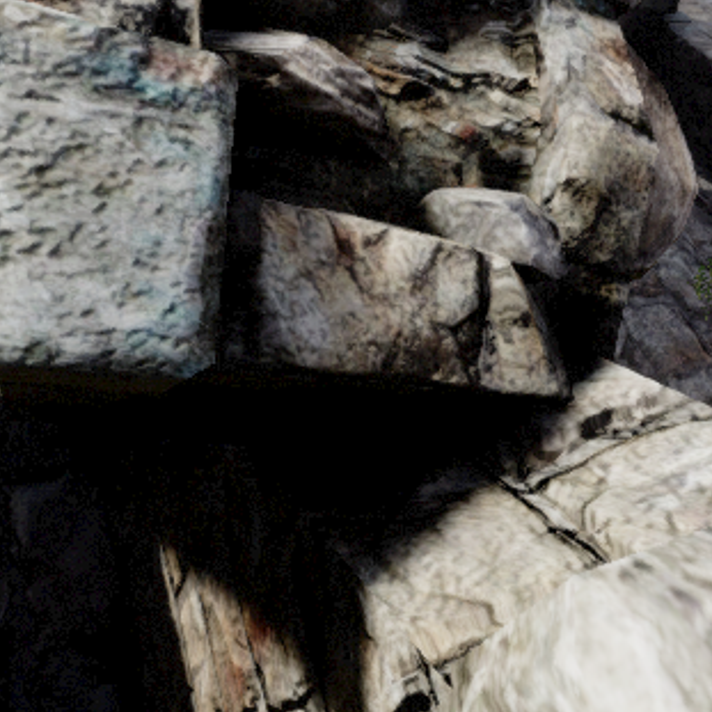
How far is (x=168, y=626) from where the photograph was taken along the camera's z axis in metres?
3.07

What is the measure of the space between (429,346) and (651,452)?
0.47 m

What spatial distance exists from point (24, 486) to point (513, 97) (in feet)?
13.6

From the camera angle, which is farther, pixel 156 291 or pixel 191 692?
pixel 191 692

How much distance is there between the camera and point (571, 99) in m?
1.54

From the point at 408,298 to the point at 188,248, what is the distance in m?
0.41

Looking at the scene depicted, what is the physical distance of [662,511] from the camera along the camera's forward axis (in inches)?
47.1

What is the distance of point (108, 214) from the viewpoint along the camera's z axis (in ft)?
3.26

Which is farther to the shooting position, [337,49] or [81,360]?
[337,49]

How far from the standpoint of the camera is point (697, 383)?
7187 millimetres

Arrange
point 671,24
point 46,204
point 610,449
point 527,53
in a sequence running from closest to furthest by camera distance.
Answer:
point 46,204 < point 610,449 < point 527,53 < point 671,24

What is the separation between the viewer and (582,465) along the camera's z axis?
1.35 m

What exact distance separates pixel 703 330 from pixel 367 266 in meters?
7.52

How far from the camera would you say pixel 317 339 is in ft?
3.86

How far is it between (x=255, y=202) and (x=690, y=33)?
1134cm

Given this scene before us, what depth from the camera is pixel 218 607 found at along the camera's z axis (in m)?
2.22

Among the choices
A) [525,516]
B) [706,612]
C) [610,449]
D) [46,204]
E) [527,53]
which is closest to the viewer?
[706,612]

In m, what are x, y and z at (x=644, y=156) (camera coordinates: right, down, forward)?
(0.66, -0.45, 1.60)

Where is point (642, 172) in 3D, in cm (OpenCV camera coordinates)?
(66, -42, 161)

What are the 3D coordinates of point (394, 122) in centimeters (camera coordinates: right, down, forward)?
(8, -46, 144)

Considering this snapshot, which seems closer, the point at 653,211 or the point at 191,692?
the point at 653,211

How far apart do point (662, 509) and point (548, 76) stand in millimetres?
977

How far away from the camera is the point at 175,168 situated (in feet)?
3.38
